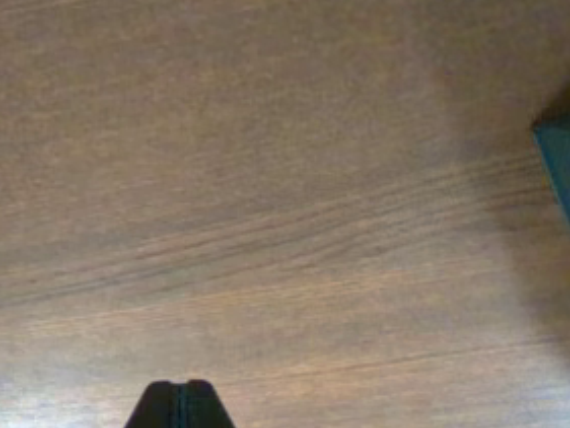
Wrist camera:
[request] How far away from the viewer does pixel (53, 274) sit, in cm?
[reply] around 38.0 centimeters
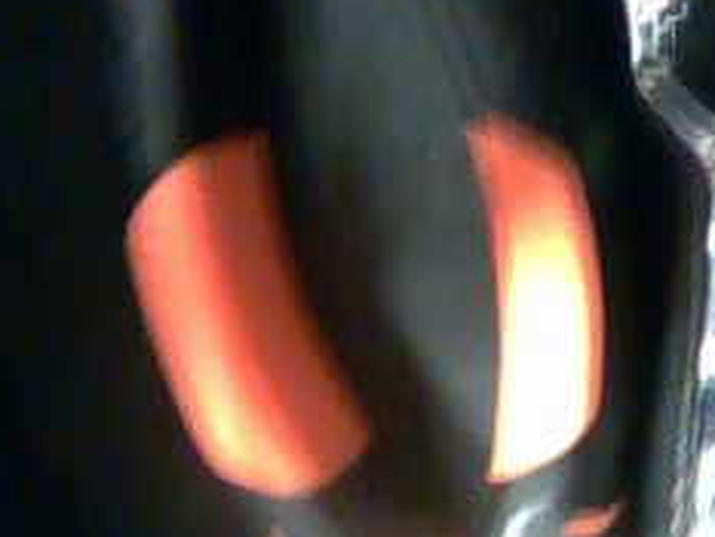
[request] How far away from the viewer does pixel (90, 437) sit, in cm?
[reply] around 14.1 centimeters
